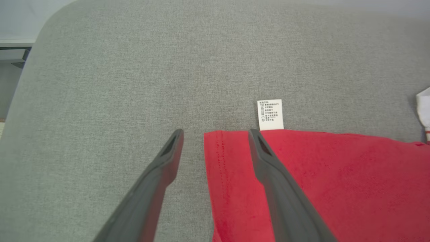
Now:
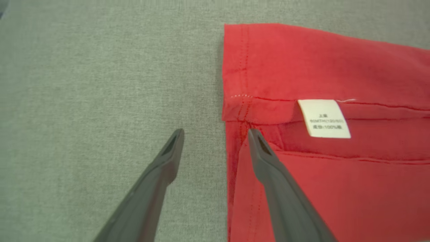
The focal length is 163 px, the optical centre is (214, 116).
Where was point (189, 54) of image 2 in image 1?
[175, 219]
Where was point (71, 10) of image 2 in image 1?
[65, 156]
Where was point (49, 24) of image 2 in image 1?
[46, 169]
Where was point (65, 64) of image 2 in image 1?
[66, 221]
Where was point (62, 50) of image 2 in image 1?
[61, 205]
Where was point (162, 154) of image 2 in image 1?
on the gripper
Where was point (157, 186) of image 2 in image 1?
on the gripper
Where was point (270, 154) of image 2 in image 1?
on the gripper
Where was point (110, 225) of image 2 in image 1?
on the gripper
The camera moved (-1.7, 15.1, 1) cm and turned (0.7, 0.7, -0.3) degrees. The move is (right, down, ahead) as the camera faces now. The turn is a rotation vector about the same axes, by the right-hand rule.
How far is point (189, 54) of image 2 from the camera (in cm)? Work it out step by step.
Same point in image 1: (175, 219)
Lens distortion: small
With the camera's turn undone = (175, 219) rotated by (-0.7, -0.7, 0.3) degrees = (172, 222)
Parallax in y = 222 − 54 = 168 px
Pixels from centre = 222 − 116 = 106 px
Depth = (focal length × move down − pixels from centre × move ahead) / parallax = (163 × 15.1 − 106 × 1) / 168 = (2461.3 − 106) / 168 = 2355.3 / 168 = 14.0 cm
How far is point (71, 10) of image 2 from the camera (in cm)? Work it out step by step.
Same point in image 1: (65, 156)
Lens distortion: too large to triangulate
Estimated depth ≈ 15.5 cm
